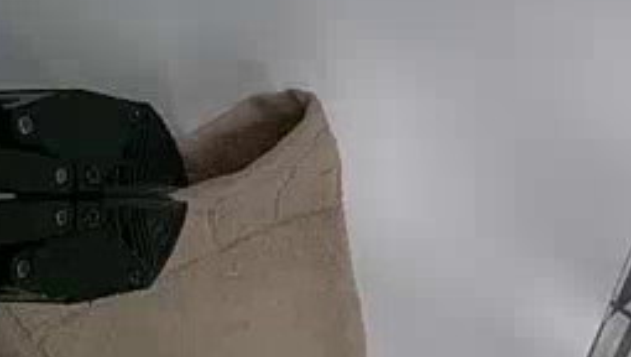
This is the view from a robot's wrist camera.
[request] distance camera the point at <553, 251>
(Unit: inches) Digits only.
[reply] 19.2
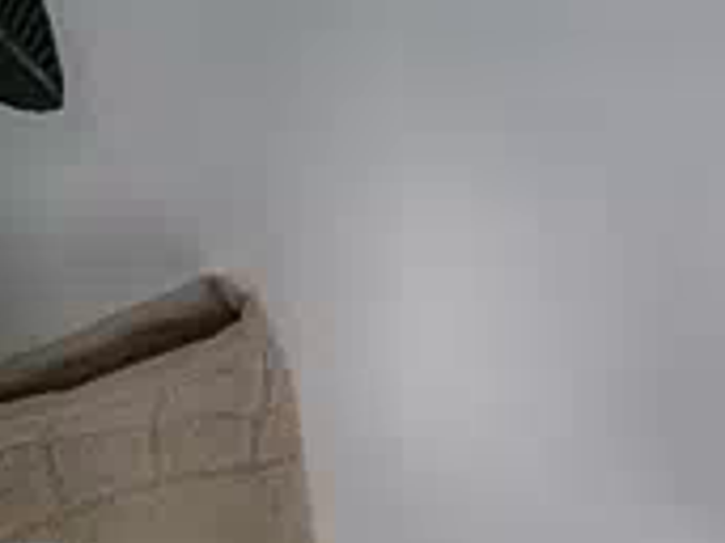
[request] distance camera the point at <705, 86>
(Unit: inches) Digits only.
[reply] 14.3
